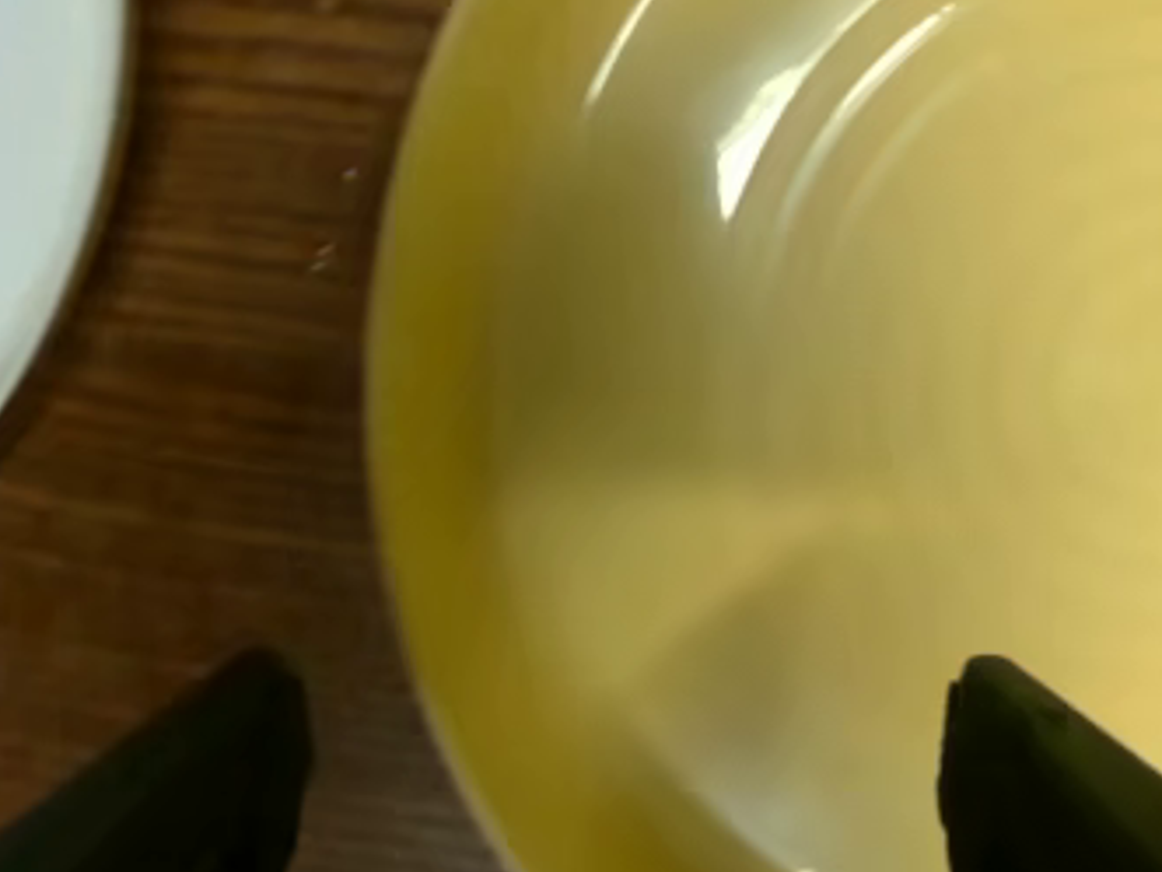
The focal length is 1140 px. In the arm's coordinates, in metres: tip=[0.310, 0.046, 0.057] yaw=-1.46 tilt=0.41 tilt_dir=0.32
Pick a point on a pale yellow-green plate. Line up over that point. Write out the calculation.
Pale yellow-green plate: at (1090, 40)
Where the gripper would land: (651, 539)
Gap right in the picture ≈ 0.053 m
Gap up in the picture ≈ 0.064 m
Picture right, in the arm's axes = (cos(yaw), sin(yaw)) = (cos(-1.46), sin(-1.46)) = (0.111, -0.994)
Picture up, in the arm's axes = (-sin(yaw), cos(yaw)) = (0.994, 0.111)
Move = gap right · picture right + gap up · picture up = 0.053 · (0.111, -0.994) + 0.064 · (0.994, 0.111) = (0.069, -0.046) m
Target = tip + move = (0.310, 0.046) + (0.069, -0.046) = (0.379, 0.000) m
Length of the move = √(0.069² + (-0.046)²) = 0.083 m
Lined up to begin with (within 0.02 m)? 0.083 ≥ 0.02, so no
